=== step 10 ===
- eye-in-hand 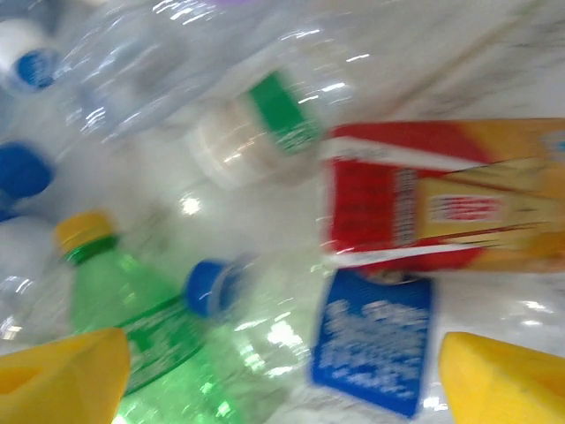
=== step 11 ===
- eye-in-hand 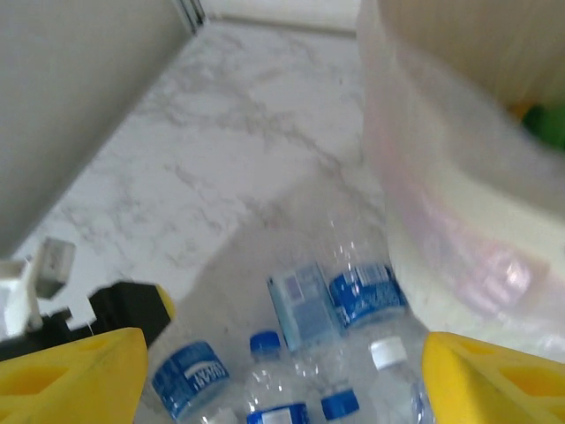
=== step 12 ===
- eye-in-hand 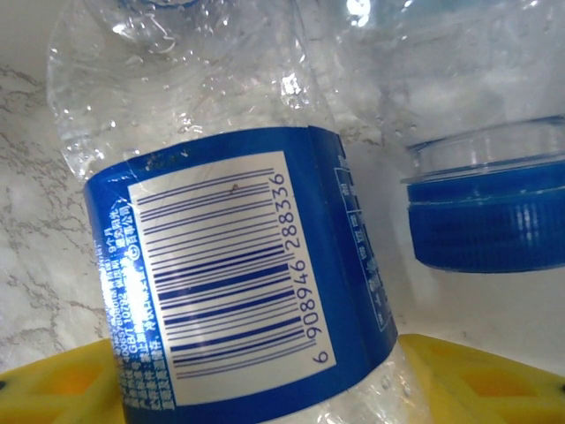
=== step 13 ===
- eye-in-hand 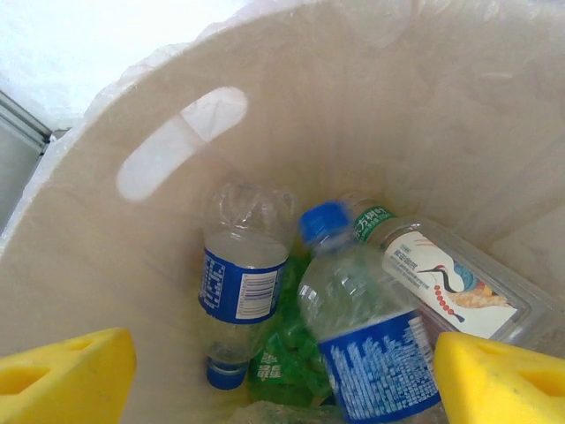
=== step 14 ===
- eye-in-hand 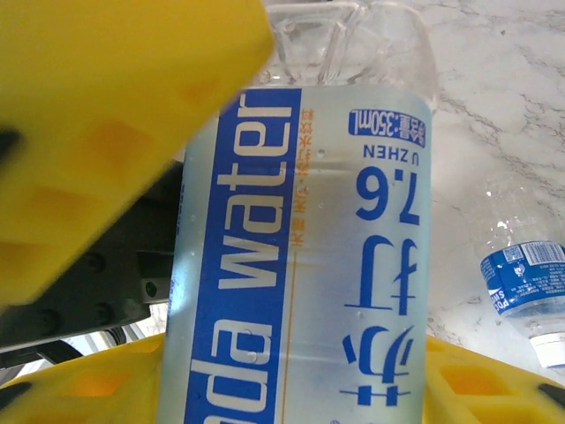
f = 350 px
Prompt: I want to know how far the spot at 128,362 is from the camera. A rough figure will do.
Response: Approx. 3 in.

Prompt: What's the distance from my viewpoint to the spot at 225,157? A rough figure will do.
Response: Approx. 3 in.

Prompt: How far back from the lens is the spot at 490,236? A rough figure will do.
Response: Approx. 14 in.

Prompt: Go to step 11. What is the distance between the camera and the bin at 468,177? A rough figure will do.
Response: Approx. 4 in.

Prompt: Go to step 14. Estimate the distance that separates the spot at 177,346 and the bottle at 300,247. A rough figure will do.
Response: Approx. 1 in.

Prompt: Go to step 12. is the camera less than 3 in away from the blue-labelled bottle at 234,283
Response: Yes.

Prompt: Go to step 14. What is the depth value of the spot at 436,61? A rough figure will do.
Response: Approx. 19 in.

